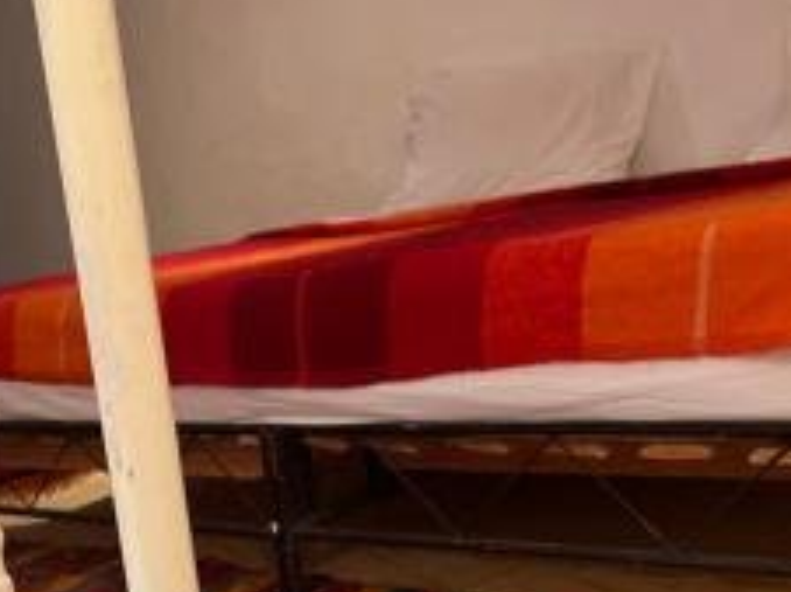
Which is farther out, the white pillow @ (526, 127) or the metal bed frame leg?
white pillow
